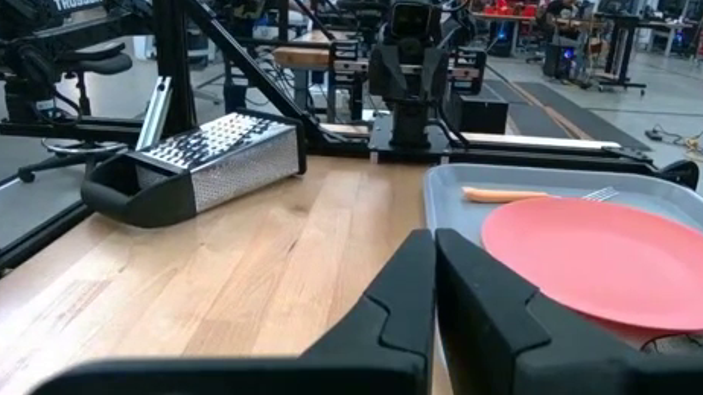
Report the depth value at the point at (680, 178).
Answer: 713 mm.
Say the depth of the point at (417, 28).
Answer: 566 mm.
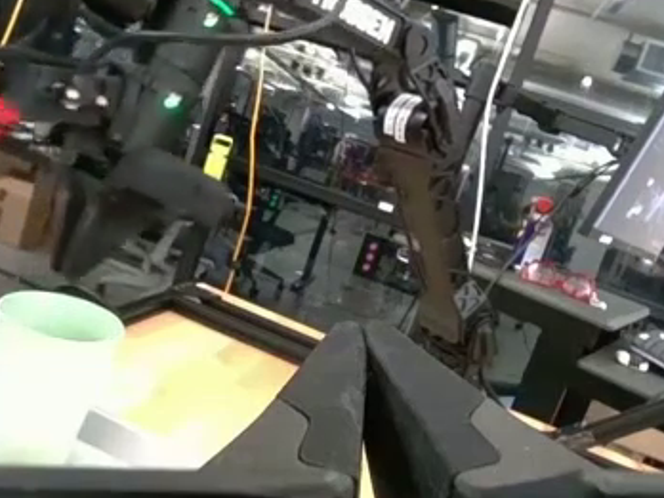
Report the depth value at the point at (247, 304).
Answer: 890 mm.
Say the depth of the point at (103, 151).
Answer: 386 mm.
